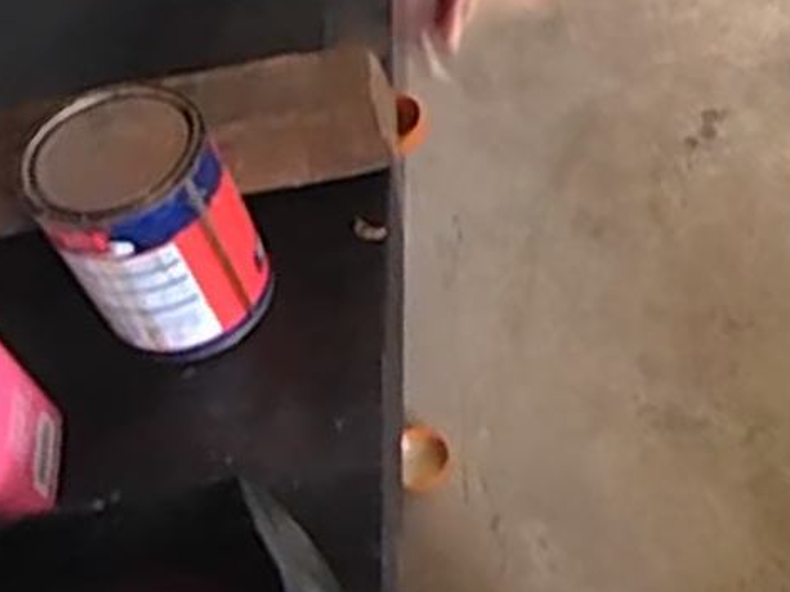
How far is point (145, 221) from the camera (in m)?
0.654
